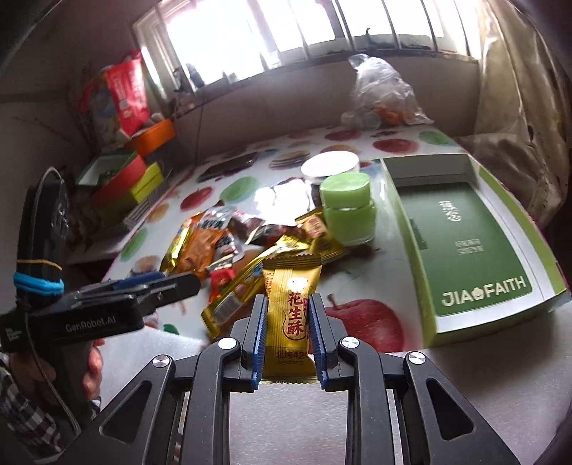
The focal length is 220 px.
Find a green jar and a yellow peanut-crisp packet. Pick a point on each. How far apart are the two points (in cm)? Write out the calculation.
Green jar: pixel (348, 205), depth ≈ 19.0 cm
Yellow peanut-crisp packet: pixel (290, 278), depth ≈ 13.1 cm
Offset across the image ≈ 7.7 cm
Depth offset = 19.0 - 13.1 = 5.9 cm
Straight-line distance = √(offset across the image² + depth offset²) = √(7.7² + 5.9²) = 9.7 cm
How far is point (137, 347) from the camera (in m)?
0.199
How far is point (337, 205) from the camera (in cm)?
19.6
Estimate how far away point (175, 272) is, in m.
0.274
